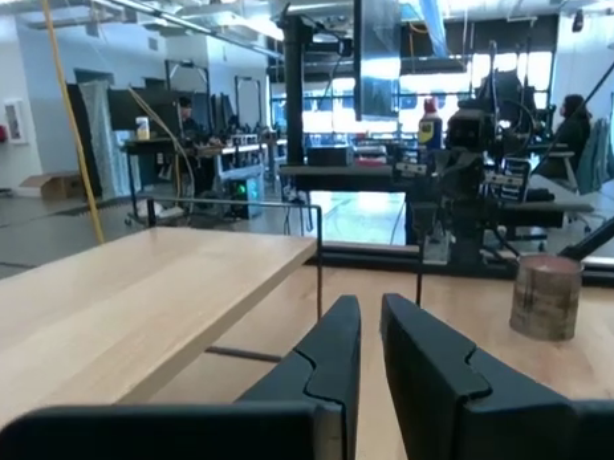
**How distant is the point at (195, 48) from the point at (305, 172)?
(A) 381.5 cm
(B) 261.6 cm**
(A)

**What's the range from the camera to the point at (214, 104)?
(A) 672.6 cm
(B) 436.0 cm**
(B)

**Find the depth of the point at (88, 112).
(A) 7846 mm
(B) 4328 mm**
(B)

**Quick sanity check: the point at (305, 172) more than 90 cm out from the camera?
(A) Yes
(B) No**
(A)

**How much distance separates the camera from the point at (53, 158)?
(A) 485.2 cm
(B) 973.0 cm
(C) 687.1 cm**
(A)

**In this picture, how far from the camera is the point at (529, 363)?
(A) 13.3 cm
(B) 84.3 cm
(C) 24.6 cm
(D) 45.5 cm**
(D)

